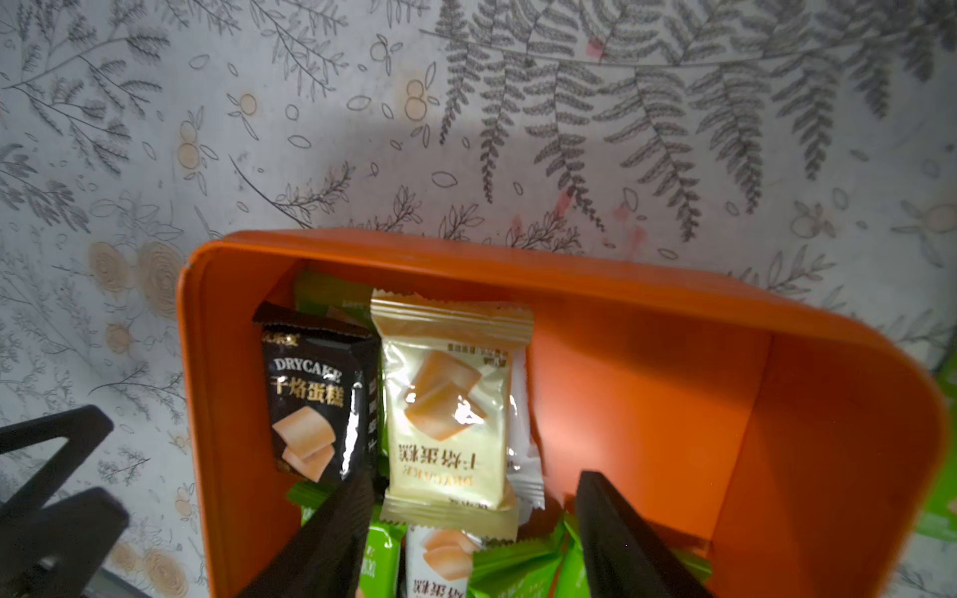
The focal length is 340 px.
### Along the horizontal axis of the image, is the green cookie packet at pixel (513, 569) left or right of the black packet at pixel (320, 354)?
Right

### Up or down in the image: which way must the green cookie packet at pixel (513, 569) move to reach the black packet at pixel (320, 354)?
Up

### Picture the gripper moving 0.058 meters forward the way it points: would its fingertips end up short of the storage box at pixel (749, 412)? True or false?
False

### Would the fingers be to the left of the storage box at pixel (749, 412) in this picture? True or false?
True

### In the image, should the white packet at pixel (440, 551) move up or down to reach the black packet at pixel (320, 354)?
Up

